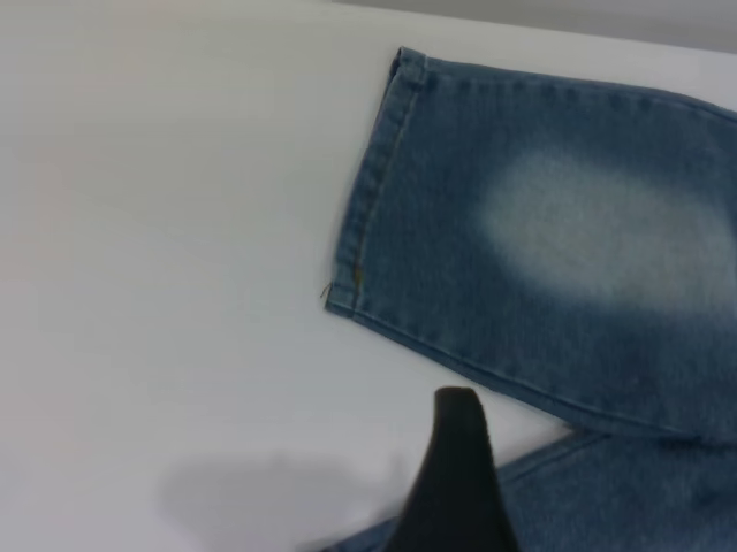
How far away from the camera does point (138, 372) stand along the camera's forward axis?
1.299 feet

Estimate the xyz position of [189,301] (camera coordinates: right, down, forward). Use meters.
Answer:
(-0.109, 0.010, 0.412)

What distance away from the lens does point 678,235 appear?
0.453 metres

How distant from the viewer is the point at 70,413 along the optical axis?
0.385 metres

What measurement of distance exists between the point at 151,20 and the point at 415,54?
17.7 centimetres

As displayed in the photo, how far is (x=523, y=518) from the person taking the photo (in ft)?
1.254

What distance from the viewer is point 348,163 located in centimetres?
45.2

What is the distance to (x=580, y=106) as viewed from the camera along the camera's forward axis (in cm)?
48.2

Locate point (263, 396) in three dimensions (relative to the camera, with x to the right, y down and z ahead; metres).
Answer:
(-0.064, 0.063, 0.398)

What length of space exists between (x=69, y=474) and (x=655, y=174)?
397mm

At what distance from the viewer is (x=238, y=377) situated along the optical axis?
0.400 metres

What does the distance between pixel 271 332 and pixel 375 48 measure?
0.213m

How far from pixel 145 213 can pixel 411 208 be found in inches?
6.38

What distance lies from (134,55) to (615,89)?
324mm

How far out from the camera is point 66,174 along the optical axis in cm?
43.1

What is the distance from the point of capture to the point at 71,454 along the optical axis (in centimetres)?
37.8

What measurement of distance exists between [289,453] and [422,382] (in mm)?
85

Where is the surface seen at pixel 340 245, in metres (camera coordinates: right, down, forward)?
(-0.022, -0.024, 0.431)
